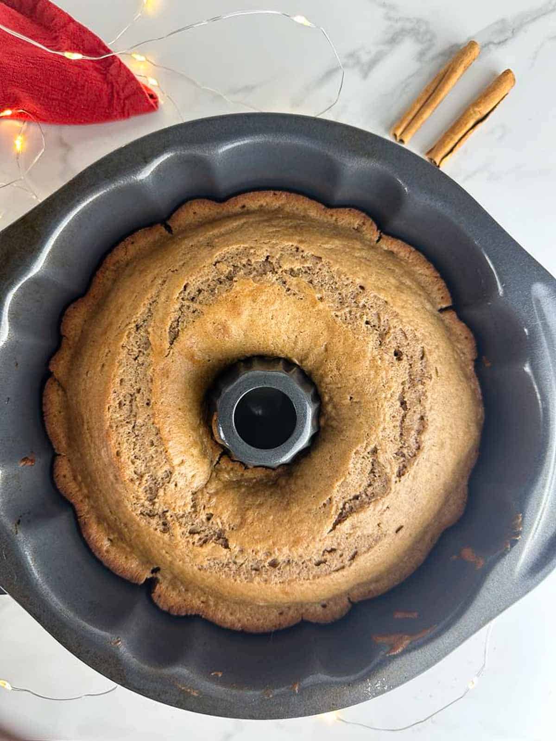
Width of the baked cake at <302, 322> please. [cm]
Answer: About 20.9 cm
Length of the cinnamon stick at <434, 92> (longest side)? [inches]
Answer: About 2.7 in
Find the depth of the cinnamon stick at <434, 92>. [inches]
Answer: About 20.4 in
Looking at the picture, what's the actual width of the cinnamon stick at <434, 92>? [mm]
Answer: About 12 mm
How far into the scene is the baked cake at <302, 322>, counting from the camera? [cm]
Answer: About 43.9 cm
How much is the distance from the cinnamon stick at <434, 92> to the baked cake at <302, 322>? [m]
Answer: About 0.170 m
